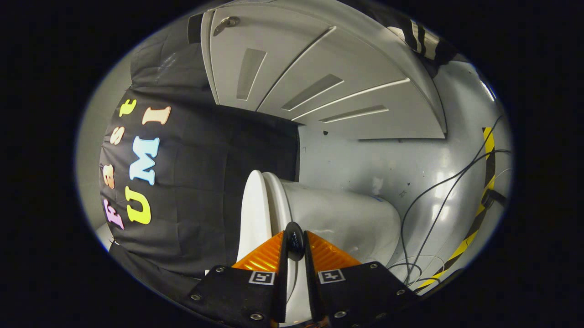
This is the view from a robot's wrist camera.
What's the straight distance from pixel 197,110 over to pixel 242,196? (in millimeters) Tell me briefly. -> approx 742 mm
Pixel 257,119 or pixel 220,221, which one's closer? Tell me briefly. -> Looks like pixel 220,221.
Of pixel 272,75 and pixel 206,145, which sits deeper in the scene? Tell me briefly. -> I'd go with pixel 206,145.
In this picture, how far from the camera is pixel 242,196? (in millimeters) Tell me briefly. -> It's about 884 mm away.
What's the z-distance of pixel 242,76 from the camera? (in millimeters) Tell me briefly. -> 170 mm, roughly.
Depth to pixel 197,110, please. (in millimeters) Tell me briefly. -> The depth is 774 mm.
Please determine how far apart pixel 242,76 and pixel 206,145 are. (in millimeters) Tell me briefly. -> 802 mm
